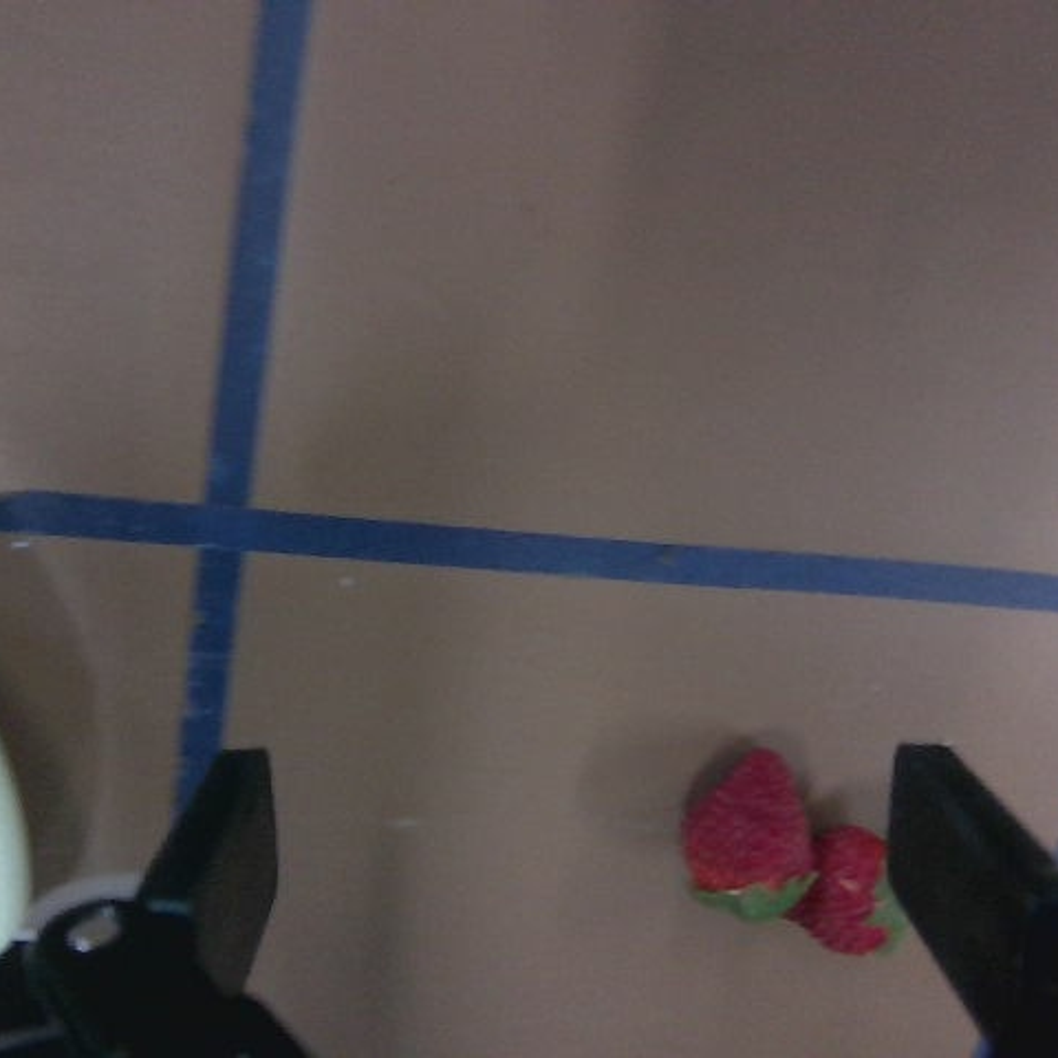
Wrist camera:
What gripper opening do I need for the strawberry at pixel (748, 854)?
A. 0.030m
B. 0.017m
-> A
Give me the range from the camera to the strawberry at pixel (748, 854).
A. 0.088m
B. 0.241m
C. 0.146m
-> B
